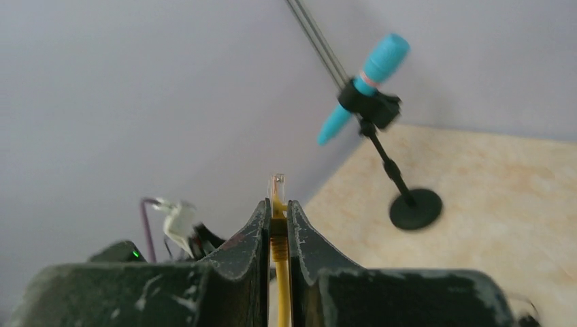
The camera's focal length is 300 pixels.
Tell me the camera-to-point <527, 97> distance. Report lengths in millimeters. 540 millimetres.
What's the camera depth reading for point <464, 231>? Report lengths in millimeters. Somewhere near 531 millimetres.
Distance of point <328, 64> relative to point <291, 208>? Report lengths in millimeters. Roughly 810 millimetres.
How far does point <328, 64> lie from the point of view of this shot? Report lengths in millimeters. Maybe 864 millimetres.
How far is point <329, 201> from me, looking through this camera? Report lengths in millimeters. It's about 807 millimetres away.
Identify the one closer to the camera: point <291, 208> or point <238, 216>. Point <291, 208> is the nearer one.
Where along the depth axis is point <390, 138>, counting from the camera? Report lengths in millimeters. Approximately 845 millimetres.
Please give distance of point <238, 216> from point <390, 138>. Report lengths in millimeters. Just about 491 millimetres.
